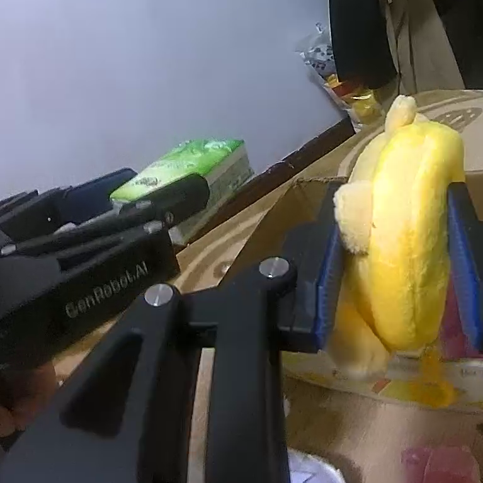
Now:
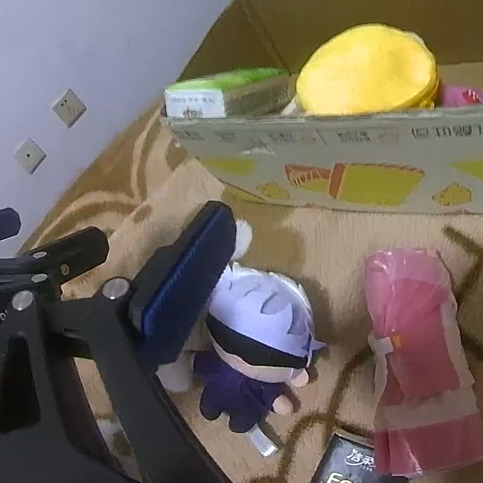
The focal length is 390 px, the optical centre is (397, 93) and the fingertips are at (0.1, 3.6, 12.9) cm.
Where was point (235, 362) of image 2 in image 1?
out of view
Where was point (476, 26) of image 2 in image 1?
out of view
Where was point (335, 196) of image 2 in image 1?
[377, 393]
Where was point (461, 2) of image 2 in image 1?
out of view
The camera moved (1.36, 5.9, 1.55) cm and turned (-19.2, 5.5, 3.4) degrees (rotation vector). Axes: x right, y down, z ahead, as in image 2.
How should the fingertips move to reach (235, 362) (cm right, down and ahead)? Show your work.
In image 1: out of view, so can't triangulate
Depth ≈ 16.6 cm
Right of the camera ≈ -9.1 cm
Down from the camera ≈ 15.1 cm
From the fingertips = (right, down, depth) − fingertips = (-9.1, 15.1, 16.6) − (0.1, 3.6, 12.9) = (-9.2, 11.5, 3.7) cm
Between the fingers? no
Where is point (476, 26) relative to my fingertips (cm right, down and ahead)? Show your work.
In image 1: out of view, so can't triangulate
Depth ≈ 29.8 cm
Right of the camera ≈ 6.2 cm
Down from the camera ≈ -5.3 cm
From the fingertips = (right, down, depth) − fingertips = (6.2, -5.3, 29.8) − (0.1, 3.6, 12.9) = (6.1, -8.9, 16.9) cm
Between the fingers? no
